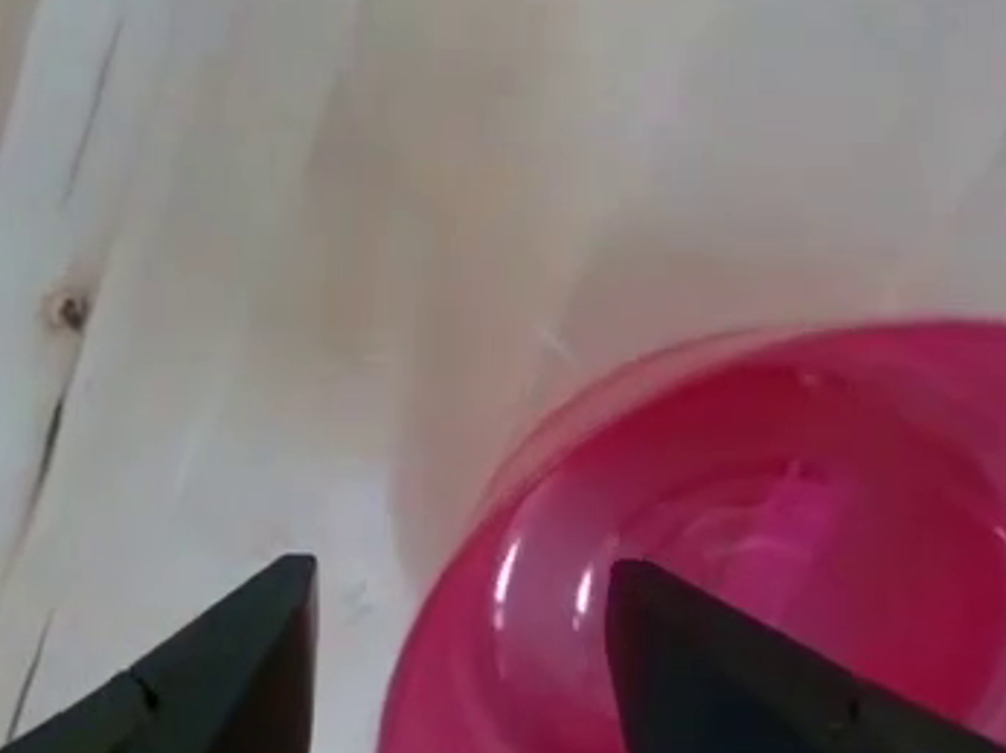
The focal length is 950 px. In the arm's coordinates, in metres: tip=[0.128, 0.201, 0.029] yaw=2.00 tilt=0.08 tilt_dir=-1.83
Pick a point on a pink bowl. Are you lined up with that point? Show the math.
Pink bowl: pixel (963, 492)
Spot straight below the gripper: (474, 469)
Offset right in the image: about 0.079 m
Offset up in the image: about -0.002 m
Image right, in the arm's axes = (cos(yaw), sin(yaw)) = (cos(2.00), sin(2.00)) = (-0.416, 0.909)
Image up, in the arm's axes = (-sin(yaw), cos(yaw)) = (-0.909, -0.416)
Move = offset right * image right + offset up * image up = 0.079 * (-0.416, 0.909) + (-0.002) * (-0.909, -0.416) = (-0.031, 0.073) m
New position = tip + move = (0.128, 0.201) + (-0.031, 0.073) = (0.097, 0.274) m
Length of the move = sqrt((-0.031)^2 + 0.073^2) = 0.079 m
Lined up (within 0.02 m)? 0.079 >= 0.02, so no
